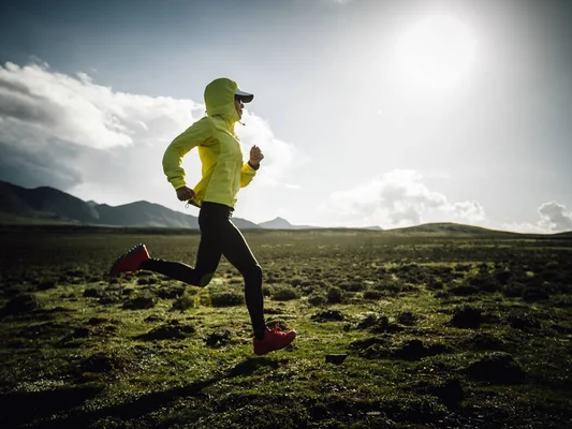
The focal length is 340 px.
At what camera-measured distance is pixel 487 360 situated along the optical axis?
13.3 feet

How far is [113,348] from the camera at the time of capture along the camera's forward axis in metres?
5.53

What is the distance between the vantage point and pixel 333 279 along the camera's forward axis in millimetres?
14734

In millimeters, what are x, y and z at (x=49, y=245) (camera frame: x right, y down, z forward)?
(-37694, 4898, 55048)

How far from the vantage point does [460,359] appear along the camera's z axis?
4.43 meters

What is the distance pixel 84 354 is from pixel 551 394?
6118mm

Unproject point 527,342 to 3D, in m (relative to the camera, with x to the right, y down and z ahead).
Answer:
(3.79, 2.01, 5.35)

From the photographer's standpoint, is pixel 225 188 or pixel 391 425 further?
pixel 225 188

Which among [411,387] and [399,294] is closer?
[411,387]

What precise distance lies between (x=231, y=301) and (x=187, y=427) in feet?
22.2

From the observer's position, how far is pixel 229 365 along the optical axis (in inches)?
182

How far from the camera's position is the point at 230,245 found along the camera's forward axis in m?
4.34

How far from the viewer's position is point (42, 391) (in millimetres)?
3847

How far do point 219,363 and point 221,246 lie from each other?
168 centimetres

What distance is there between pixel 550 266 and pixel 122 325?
72.9ft

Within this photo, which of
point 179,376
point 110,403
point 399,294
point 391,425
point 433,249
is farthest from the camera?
point 433,249

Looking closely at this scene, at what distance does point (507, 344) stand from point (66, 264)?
27.6 metres

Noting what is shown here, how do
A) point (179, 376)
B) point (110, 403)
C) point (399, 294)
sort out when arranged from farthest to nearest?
point (399, 294) > point (179, 376) > point (110, 403)

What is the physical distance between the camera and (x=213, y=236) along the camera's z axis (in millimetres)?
4308

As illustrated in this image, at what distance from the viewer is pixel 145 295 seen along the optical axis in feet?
33.4

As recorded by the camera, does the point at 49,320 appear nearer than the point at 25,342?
No

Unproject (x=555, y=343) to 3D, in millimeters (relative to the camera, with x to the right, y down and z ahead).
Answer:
(4192, 2014, 5302)

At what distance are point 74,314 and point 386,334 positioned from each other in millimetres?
7650
